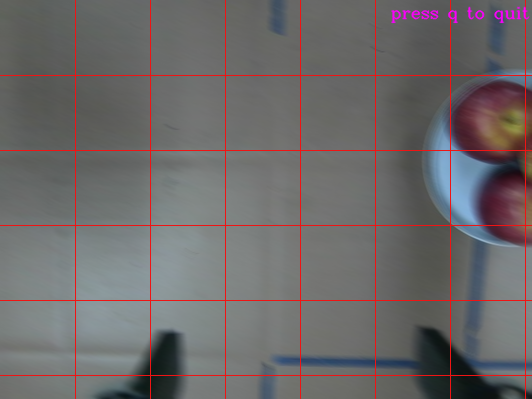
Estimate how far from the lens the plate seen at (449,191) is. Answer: Around 420 mm
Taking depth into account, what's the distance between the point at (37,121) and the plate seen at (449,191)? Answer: Around 458 mm
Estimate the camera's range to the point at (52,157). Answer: Around 426 mm
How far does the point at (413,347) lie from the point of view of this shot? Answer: Around 446 mm
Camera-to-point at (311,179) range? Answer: Around 426 mm
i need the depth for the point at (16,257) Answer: Around 438 mm
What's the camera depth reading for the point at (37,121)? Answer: Around 421 mm
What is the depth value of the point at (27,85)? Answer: Around 417 mm
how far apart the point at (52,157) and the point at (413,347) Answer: Around 464 mm
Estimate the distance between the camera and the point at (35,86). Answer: Around 417 mm
